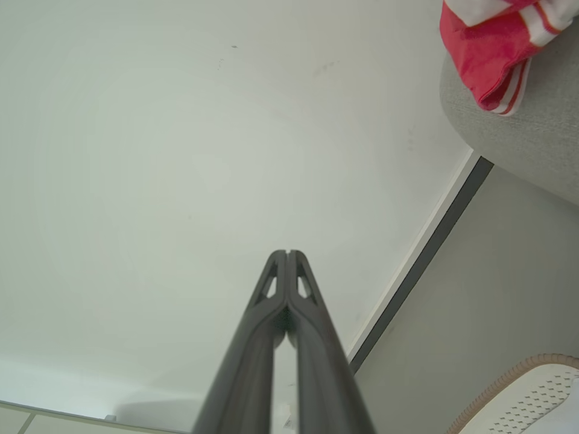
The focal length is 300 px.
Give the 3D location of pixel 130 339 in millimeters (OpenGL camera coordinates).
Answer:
(-466, -357, -829)

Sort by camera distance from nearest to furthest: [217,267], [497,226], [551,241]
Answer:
[551,241], [497,226], [217,267]

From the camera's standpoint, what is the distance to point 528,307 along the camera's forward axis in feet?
1.623

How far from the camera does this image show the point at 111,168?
62.3cm

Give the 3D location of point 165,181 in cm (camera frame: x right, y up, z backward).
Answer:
(-26.7, 7.5, -64.0)

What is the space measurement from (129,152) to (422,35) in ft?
1.970

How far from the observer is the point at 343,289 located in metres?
0.783

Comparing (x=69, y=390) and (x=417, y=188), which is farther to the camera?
(x=69, y=390)

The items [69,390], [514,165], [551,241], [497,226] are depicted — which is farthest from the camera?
[69,390]

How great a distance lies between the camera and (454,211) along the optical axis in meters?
0.688

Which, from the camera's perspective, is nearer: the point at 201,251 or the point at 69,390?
the point at 201,251

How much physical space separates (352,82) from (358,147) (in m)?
0.123

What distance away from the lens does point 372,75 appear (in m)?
0.569

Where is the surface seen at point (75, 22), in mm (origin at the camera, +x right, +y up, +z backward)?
(-366, 333, -512)

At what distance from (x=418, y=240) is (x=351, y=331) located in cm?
33.6

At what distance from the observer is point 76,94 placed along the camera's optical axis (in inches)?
22.06

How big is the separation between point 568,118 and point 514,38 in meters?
0.065

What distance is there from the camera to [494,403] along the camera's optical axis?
360 millimetres

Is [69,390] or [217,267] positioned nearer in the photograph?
[217,267]

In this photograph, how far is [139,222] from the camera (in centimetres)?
67.7

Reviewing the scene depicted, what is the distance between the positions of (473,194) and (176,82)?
0.670 m

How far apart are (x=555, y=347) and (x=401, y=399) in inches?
16.18

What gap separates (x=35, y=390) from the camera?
917mm
